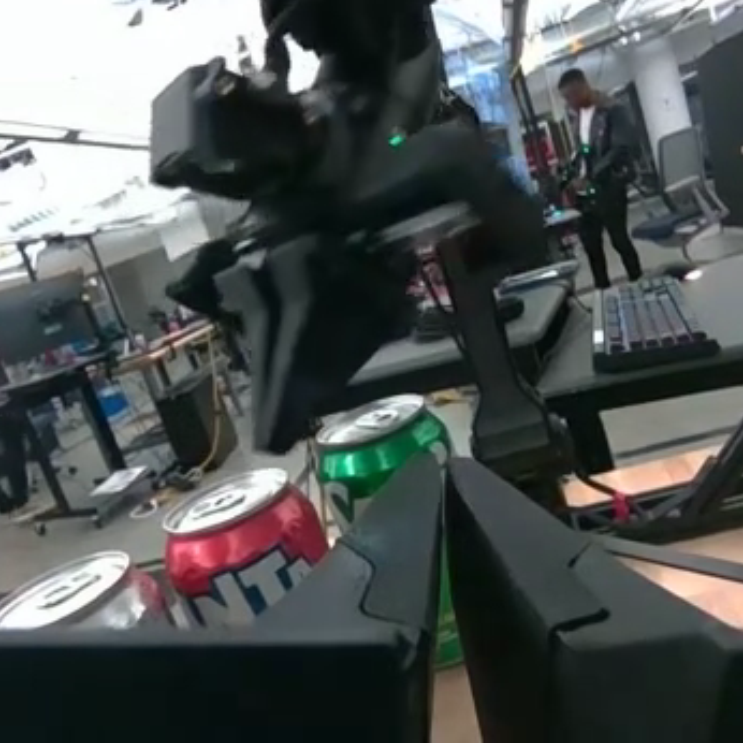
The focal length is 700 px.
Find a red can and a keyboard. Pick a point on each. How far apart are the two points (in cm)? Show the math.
Red can: pixel (245, 529), depth ≈ 26.4 cm
Keyboard: pixel (651, 333), depth ≈ 95.9 cm
Difference in the image plane ≈ 44.1 cm
Depth difference = 95.9 - 26.4 = 69.5 cm
Straight-line distance = sqrt(difference in the image plane^2 + depth difference^2) = sqrt(44.1^2 + 69.5^2) = 82.3 cm
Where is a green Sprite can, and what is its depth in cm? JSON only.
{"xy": [374, 439], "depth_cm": 31.3}
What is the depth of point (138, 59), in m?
4.40
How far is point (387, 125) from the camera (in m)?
0.29
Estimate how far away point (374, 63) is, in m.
0.29
